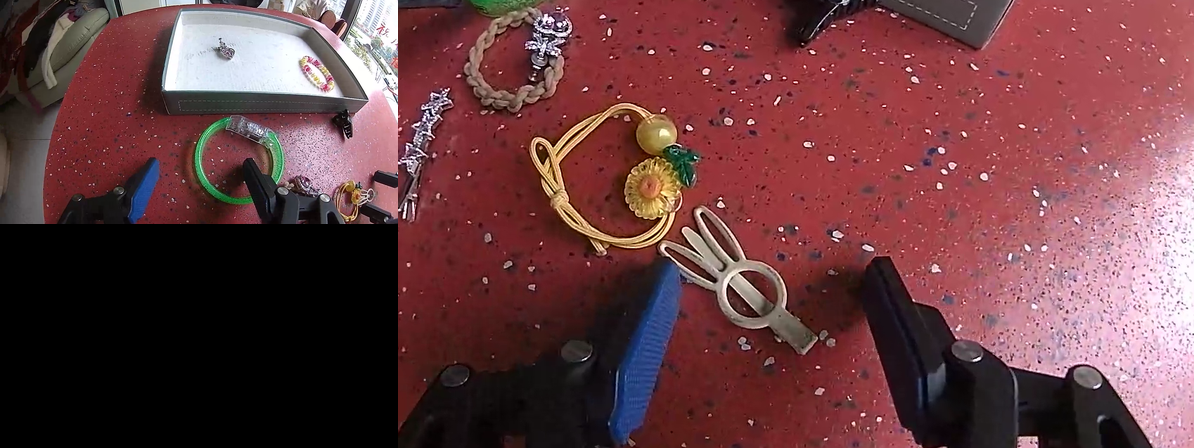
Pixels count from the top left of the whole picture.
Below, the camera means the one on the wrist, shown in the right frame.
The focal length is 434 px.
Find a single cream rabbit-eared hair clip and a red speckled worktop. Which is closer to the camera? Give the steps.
Single cream rabbit-eared hair clip: pixel (742, 284), depth ≈ 12.3 cm
Red speckled worktop: pixel (1027, 116), depth ≈ 15.1 cm
Depths: 12.3 < 15.1
Answer: single cream rabbit-eared hair clip
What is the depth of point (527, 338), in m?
0.116
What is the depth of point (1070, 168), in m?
0.141
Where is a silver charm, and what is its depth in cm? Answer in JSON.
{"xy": [548, 34], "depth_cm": 15.8}
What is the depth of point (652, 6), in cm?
17.5
